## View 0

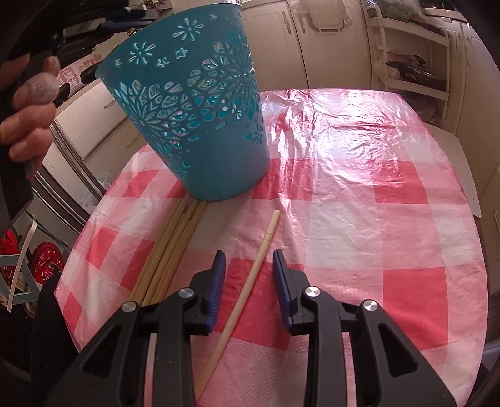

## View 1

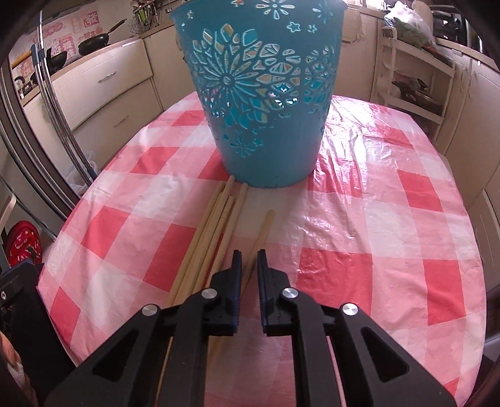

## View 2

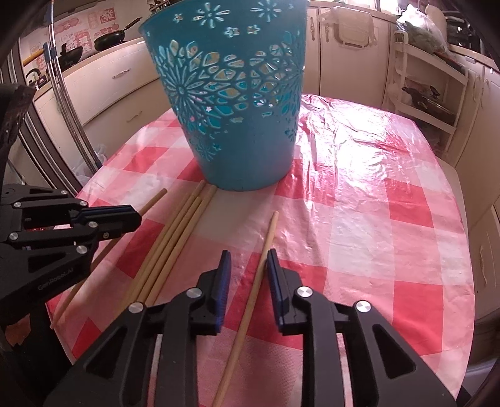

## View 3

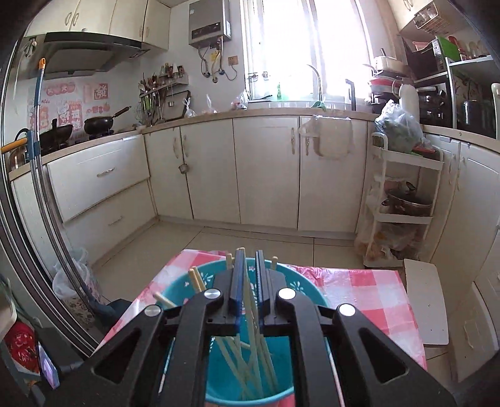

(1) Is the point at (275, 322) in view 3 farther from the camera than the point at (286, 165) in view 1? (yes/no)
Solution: No
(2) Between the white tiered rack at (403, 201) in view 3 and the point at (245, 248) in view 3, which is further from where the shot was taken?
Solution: point at (245, 248) in view 3
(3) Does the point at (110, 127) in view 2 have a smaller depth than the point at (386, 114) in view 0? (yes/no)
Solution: No
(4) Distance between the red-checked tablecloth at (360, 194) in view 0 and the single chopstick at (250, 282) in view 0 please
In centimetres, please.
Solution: 11.0
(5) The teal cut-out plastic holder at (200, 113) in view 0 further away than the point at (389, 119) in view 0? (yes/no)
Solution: No
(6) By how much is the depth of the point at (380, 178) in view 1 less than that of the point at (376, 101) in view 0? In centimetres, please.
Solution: 6.0
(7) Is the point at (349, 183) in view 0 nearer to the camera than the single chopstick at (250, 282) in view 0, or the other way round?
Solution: single chopstick at (250, 282) in view 0
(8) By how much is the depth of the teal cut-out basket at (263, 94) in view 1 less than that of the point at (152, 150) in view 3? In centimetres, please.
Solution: 112.0
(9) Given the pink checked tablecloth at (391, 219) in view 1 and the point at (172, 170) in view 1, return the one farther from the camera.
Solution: point at (172, 170) in view 1
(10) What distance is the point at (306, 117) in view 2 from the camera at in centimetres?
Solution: 25.4
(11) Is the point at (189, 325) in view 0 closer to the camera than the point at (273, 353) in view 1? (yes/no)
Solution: Yes
